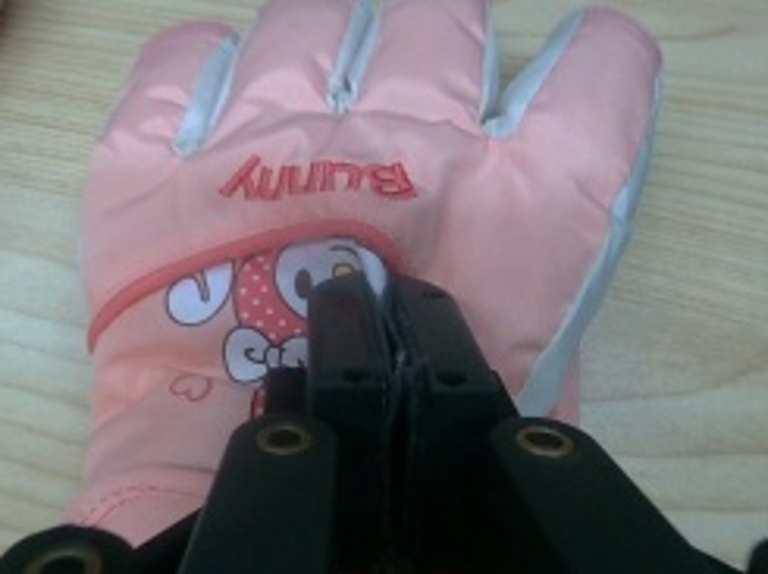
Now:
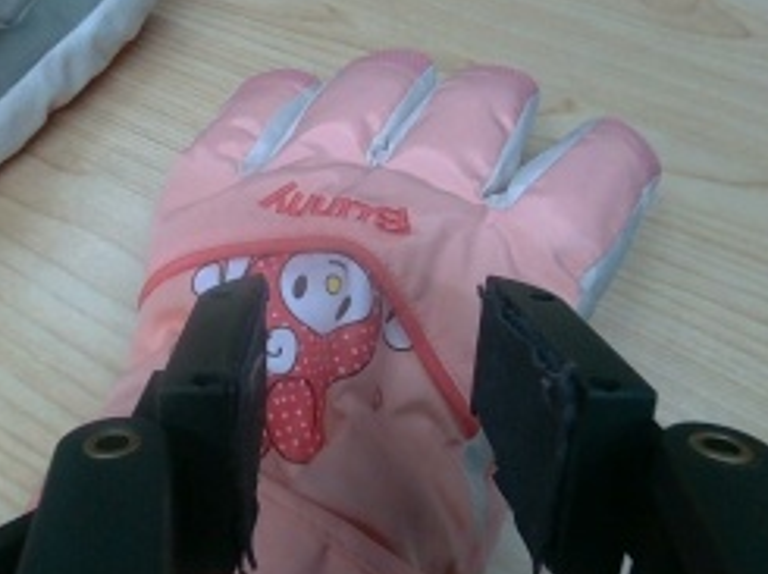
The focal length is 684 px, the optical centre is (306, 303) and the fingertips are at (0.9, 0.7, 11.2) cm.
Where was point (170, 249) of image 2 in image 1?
[122, 263]
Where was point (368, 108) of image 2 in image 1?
[311, 46]
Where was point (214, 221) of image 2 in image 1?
[170, 222]
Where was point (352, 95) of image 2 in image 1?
[287, 35]
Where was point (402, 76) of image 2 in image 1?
[337, 3]
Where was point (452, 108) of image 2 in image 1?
[411, 27]
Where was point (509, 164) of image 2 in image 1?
[493, 83]
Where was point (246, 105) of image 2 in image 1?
[158, 70]
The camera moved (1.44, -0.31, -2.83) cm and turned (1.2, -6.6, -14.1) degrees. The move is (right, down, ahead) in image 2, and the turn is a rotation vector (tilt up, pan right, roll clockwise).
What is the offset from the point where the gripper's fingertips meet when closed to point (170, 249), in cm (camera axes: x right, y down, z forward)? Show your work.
Same point in image 1: (122, 263)
Lens distortion: small
Without the rotation = (122, 263) rotated by (-1.2, 6.6, 14.1) degrees = (217, 245)
Disparity in x = 217 - 170 = 47 px
Pixels from centre = 217 - 306 = -89 px
Depth = (focal length * move right - pixels from centre * move ahead) / disparity = (684 * 1.44 - (-89) * (-2.83)) / 47 = (984.96 - 251.87) / 47 = 733.09 / 47 = 15.6 cm
Right of the camera = (x - centre x) * depth / focal length = (170 - 306) * 15.6 / 684 = -3.1 cm
Down from the camera = (y - centre y) * depth / focal length = (249 - 303) * 15.6 / 684 = -1.2 cm
Offset = (right, down, depth) - fingertips = (-3.1, -1.2, 15.6) - (0.9, 0.7, 11.2) = (-4.0, -1.9, 4.4) cm
Is that point where the fingertips would close? no
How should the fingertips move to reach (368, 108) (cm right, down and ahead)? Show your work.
Same point in image 1: (311, 46)
Lens distortion: small
Without the rotation = (311, 46) rotated by (-1.2, 6.6, 14.1) degrees = (450, 78)
Disparity in x = 450 - 368 = 82 px
Pixels from centre = 450 - 306 = 144 px
Depth = (focal length * move right - pixels from centre * move ahead) / disparity = (684 * 1.44 - 144 * (-2.83)) / 82 = (984.96 - (-407.52)) / 82 = 1392.48 / 82 = 17.0 cm
Right of the camera = (x - centre x) * depth / focal length = (368 - 306) * 17.0 / 684 = 1.5 cm
Down from the camera = (y - centre y) * depth / focal length = (108 - 303) * 17.0 / 684 = -4.8 cm
Offset = (right, down, depth) - fingertips = (1.5, -4.8, 17.0) - (0.9, 0.7, 11.2) = (0.6, -5.5, 5.8) cm
Is that point where the fingertips would close? no
